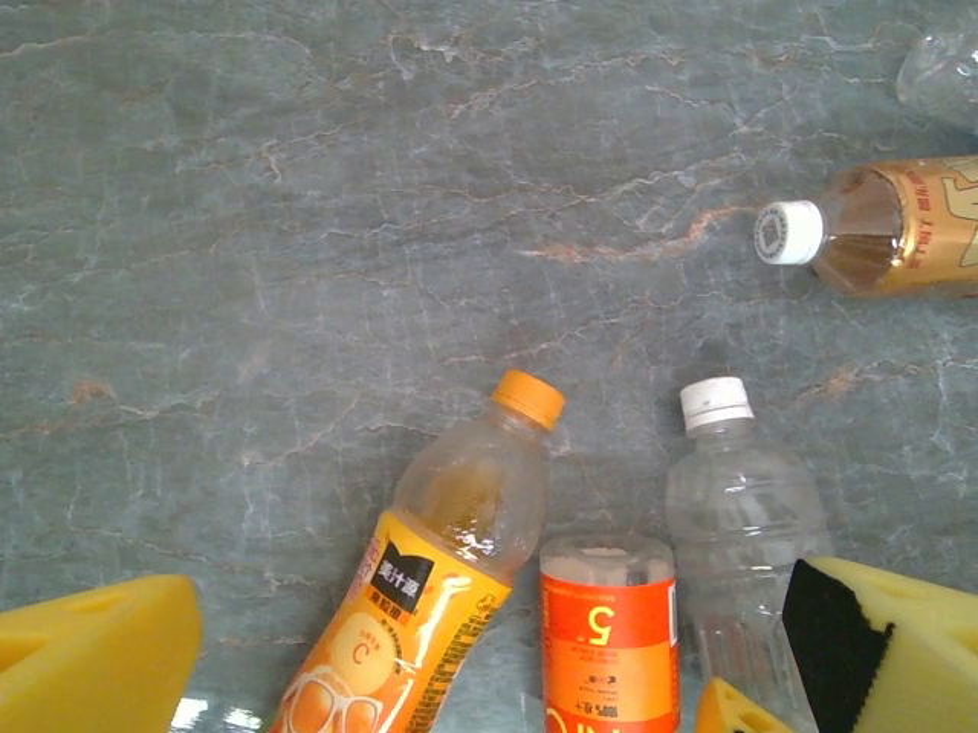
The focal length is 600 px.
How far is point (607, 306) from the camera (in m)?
0.312
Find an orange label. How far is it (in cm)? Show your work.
Pixel: (378, 672)
Edge pixels: (330, 622), (449, 686)
Size in pixels = sqrt((449 - 330)^2 + (686 - 622)^2) = 135 px
True size ≈ 5.3 cm
Depth = focal length * true size / size in pixels = 600 * 5.3 / 135 = 23.6 cm
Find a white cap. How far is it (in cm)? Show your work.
Pixel: (789, 228)
Edge pixels: (754, 232), (822, 232)
Size in pixels = 822 - 754 = 68 px
True size ≈ 3.2 cm
Depth = focal length * true size / size in pixels = 600 * 3.2 / 68 = 28.2 cm
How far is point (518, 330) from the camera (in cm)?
30.5
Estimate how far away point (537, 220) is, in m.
0.314
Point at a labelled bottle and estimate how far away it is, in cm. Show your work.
Pixel: (891, 229)
Edge pixels: (865, 165), (865, 295)
Size in pixels = 295 - 165 = 130 px
True size ≈ 6.2 cm
Depth = focal length * true size / size in pixels = 600 * 6.2 / 130 = 28.6 cm
